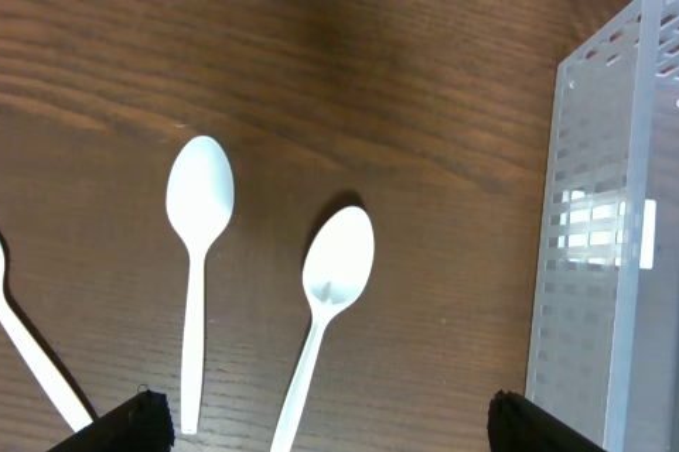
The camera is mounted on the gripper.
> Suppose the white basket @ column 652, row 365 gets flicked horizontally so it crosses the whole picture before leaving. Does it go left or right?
left
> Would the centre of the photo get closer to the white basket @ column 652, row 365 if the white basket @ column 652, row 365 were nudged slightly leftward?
yes
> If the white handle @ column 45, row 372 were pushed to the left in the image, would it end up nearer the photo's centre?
no
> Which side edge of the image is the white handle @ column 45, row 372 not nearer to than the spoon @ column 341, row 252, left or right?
right
